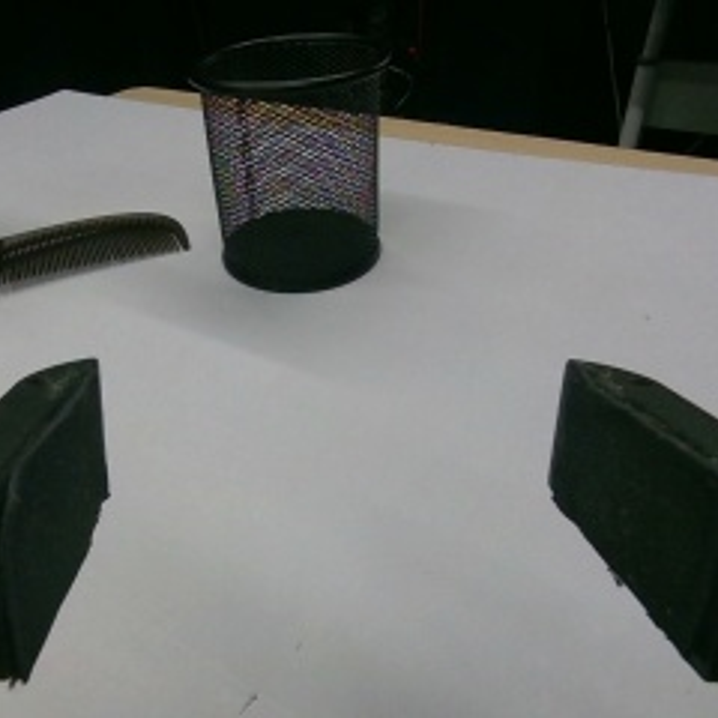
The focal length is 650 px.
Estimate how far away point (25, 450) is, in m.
0.070
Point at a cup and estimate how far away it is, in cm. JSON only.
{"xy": [294, 157], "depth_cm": 27.4}
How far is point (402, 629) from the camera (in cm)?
17.6
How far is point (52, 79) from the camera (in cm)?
149.1
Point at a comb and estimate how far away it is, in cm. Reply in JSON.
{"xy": [40, 252], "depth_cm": 35.6}
